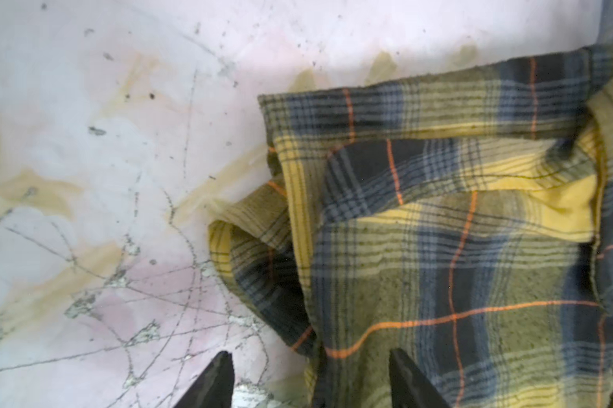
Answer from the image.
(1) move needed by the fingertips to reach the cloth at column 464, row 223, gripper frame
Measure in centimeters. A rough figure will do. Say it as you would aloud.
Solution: seven centimetres to the right / three centimetres up / five centimetres forward
